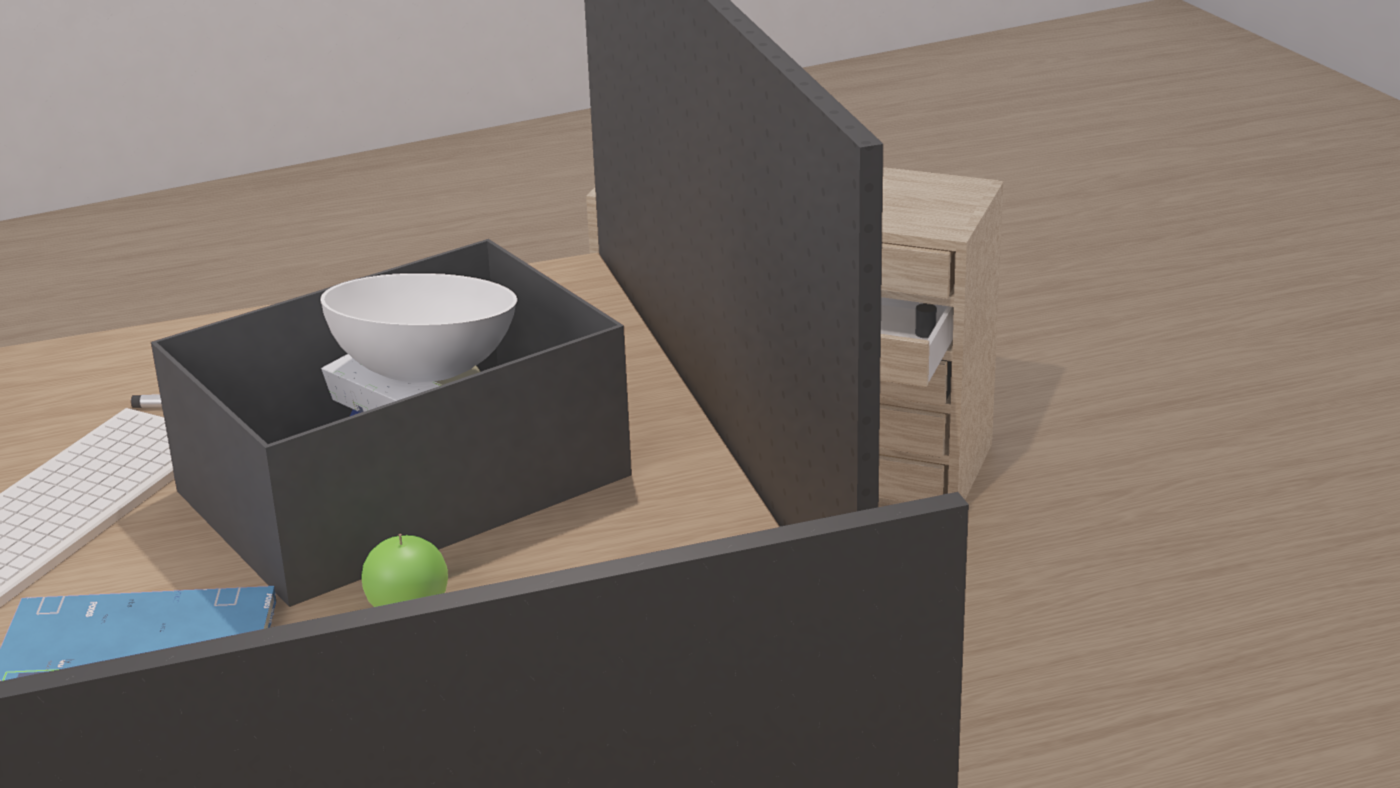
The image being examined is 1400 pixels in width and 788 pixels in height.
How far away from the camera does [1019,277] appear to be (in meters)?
4.431

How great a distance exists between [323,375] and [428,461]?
257 mm

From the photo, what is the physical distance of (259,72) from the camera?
496.0 cm

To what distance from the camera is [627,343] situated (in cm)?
237.5

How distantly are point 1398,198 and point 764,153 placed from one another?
3.233 meters

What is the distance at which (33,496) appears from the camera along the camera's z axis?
208.6 centimetres

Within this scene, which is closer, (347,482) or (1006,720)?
(347,482)

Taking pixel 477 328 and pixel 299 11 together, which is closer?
pixel 477 328

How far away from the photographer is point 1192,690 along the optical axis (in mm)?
3168

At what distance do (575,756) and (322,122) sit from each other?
3727mm

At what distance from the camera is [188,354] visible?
2.063m

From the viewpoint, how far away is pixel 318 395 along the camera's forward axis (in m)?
2.171

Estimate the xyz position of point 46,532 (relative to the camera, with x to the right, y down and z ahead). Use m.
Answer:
(-0.631, 0.134, 2.027)

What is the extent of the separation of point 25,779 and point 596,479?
77.6 centimetres

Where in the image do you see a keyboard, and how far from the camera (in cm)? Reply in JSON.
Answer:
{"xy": [79, 496], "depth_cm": 208.5}

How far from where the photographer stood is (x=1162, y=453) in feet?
12.402

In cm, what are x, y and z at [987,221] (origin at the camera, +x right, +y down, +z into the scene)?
(47.9, -28.7, 349.7)

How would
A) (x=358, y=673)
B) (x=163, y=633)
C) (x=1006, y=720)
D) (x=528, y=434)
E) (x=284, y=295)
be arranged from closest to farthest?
(x=358, y=673), (x=163, y=633), (x=528, y=434), (x=1006, y=720), (x=284, y=295)
